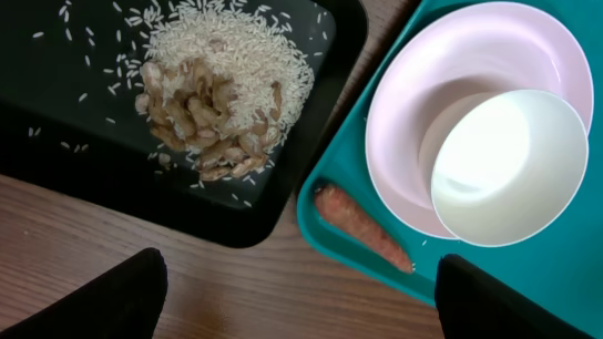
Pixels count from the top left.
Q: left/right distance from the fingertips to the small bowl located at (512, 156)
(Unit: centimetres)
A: To be in line with the small bowl located at (512, 156), the fingertips should slide 17.3 centimetres right.
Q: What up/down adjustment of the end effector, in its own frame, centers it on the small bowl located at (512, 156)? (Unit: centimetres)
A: The up/down move of the end effector in its own frame that lines it up with the small bowl located at (512, 156) is 6.9 centimetres down.
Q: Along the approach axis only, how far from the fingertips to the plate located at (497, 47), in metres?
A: In the gripper's forward direction, the gap from the tips to the plate located at (497, 47) measures 0.202 metres.
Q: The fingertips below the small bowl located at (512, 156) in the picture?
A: Yep.
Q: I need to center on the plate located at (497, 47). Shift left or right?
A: Relative to the end effector, the plate located at (497, 47) falls on the right.
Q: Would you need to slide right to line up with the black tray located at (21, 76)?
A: nope
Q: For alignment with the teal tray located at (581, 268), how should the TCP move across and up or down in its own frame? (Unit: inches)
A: In the gripper frame, pointing the fingers straight at the teal tray located at (581, 268) calls for a shift of 11.0 inches right and 7.8 inches down.
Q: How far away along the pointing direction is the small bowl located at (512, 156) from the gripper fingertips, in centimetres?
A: The approach-axis offset between the TCP and the small bowl located at (512, 156) is 18.8 centimetres.
